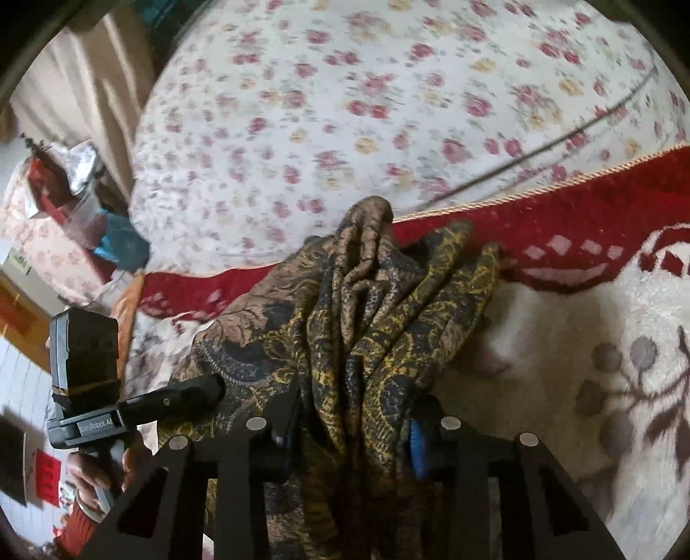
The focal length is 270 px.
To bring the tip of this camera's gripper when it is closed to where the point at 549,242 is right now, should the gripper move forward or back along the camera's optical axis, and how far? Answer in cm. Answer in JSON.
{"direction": "forward", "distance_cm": 5.2}

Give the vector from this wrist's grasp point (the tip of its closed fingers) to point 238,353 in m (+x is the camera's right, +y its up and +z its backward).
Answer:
(-0.070, 0.006, -0.029)

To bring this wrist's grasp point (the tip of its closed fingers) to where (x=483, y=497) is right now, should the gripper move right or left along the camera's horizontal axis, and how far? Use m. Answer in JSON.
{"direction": "right", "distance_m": 0.034}

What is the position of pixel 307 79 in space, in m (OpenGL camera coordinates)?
(-0.053, 0.306, -0.259)

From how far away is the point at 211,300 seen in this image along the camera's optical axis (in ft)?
1.514

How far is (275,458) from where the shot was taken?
72 mm

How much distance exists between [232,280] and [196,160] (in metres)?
0.277

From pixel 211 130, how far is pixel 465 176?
0.438 metres

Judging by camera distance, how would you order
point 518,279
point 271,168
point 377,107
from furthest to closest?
point 271,168 → point 377,107 → point 518,279

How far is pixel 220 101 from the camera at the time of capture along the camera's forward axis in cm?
31.8

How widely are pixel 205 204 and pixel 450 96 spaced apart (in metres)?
0.485

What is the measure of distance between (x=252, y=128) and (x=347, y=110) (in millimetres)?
165

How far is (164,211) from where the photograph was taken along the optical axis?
0.570 metres

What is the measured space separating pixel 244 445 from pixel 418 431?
57 mm

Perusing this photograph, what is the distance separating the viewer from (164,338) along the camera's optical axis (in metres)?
0.523

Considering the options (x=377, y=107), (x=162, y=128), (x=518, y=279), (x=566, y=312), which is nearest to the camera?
(x=566, y=312)

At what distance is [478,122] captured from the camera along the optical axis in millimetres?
203

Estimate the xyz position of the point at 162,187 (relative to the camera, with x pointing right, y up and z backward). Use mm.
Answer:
(-487, 313, -527)

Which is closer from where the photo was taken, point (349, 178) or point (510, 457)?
point (510, 457)

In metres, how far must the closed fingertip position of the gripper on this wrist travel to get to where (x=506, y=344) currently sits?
0.107

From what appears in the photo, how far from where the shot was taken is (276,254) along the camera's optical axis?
17.24 inches

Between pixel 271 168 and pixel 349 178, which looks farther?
pixel 271 168

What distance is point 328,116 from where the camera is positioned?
27.8 cm

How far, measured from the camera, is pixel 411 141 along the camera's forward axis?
0.819 feet

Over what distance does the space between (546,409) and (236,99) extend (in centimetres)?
52.9

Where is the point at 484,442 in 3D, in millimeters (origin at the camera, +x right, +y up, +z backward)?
(45, -44, -70)

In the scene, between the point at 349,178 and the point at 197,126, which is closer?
the point at 349,178
